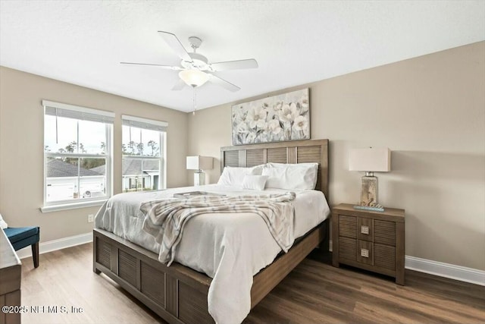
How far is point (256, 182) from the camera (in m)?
3.29
